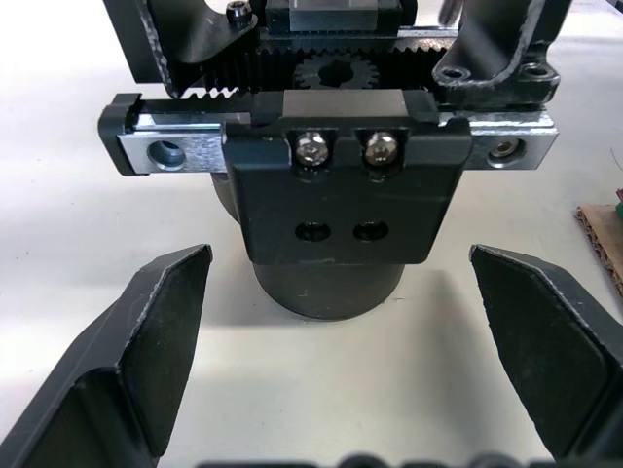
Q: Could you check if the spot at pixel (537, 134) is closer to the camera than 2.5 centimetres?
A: no
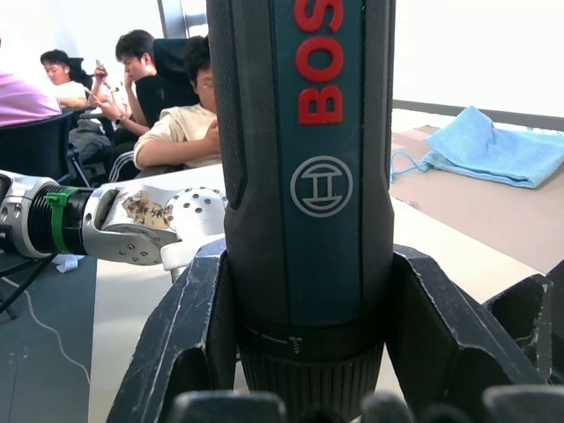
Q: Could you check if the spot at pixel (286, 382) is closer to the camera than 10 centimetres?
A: yes
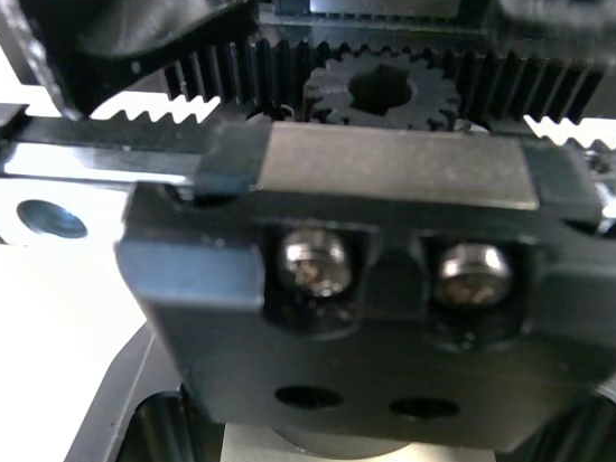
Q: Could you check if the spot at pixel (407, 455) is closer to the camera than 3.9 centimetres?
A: no
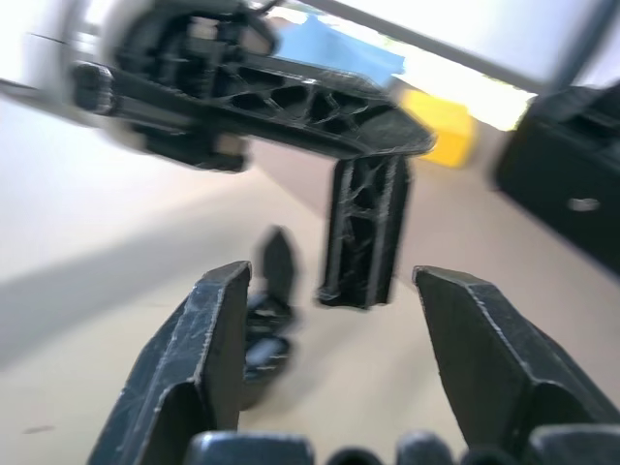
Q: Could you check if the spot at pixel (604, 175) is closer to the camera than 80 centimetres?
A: yes
